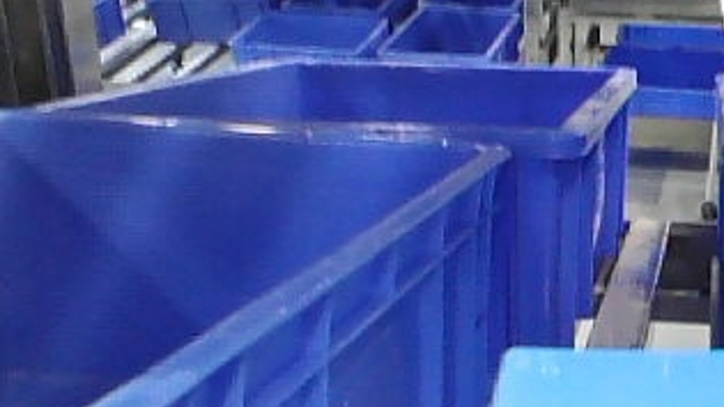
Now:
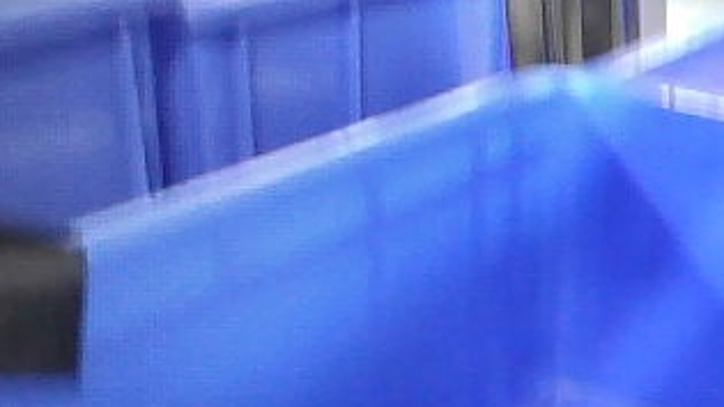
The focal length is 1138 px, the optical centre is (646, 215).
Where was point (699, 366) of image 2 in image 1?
[128, 329]
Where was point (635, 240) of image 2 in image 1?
[58, 233]
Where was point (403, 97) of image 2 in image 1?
out of view
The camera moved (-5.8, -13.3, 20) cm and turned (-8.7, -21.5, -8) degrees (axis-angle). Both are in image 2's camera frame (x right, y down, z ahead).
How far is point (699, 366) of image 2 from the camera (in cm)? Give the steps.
In image 1: (128, 329)
Lens distortion: small
Corrected for the turn = (128, 329) rotated by (8.7, 21.5, 8) degrees = (588, 114)
Disparity in y = 114 - 366 = -252 px
Pixels from centre = 114 - 215 = -101 px
Depth = (focal length * move down - pixels from centre * move ahead) / disparity = (1138 * (-13.3) - (-101) * 20) / (-252) = (-15135.4 - (-2020)) / (-252) = -13115.4 / (-252) = 52.0 cm
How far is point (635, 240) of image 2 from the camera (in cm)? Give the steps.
In image 1: (58, 233)
Lens distortion: small
Corrected for the turn = (58, 233) rotated by (8.7, 21.5, 8) degrees = (540, 19)
Disparity in y = 19 - 240 = -221 px
Pixels from centre = 19 - 215 = -196 px
Depth = (focal length * move down - pixels from centre * move ahead) / disparity = (1138 * (-13.3) - (-196) * 20) / (-221) = (-15135.4 - (-3920)) / (-221) = -11215.4 / (-221) = 50.7 cm
